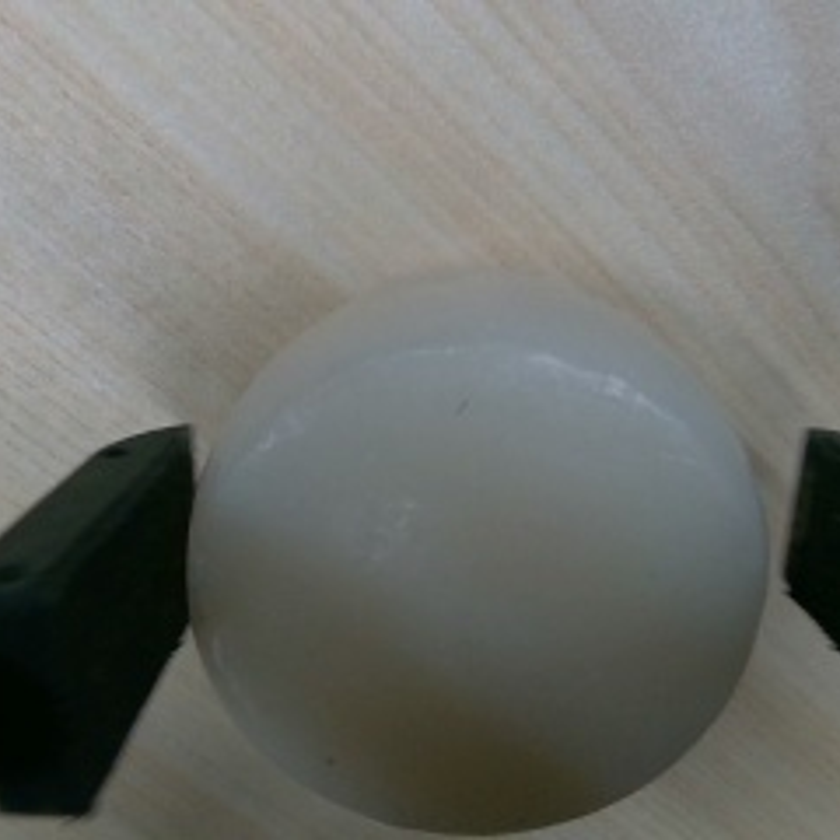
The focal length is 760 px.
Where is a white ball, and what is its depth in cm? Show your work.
Position in the image: (477, 551)
Edge pixels: (190, 554), (764, 554)
Span in the image = 764 - 190 = 574 px
Actual span ~ 6.0 cm
Depth = focal length * actual span / span in the image = 760 * 6.0 / 574 = 7.9 cm
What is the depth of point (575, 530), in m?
0.076
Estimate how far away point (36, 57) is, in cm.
9.7
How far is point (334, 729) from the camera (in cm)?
8.2
